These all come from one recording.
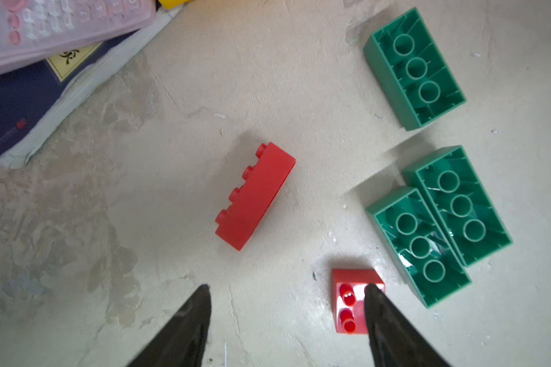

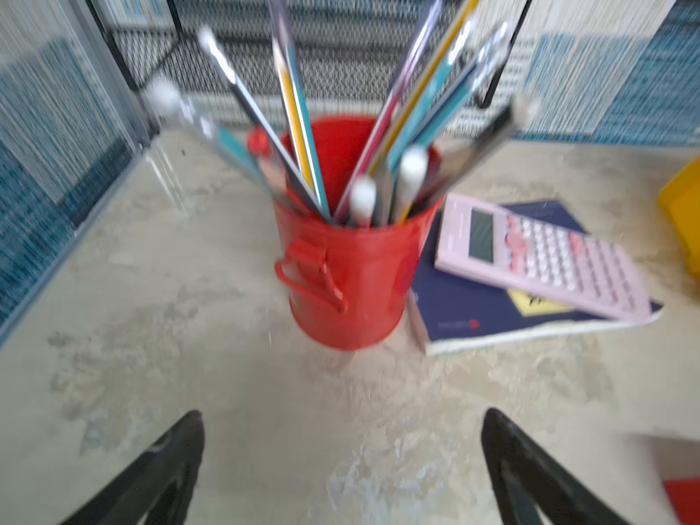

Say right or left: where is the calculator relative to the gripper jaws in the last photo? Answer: right
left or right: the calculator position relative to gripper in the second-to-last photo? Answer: left
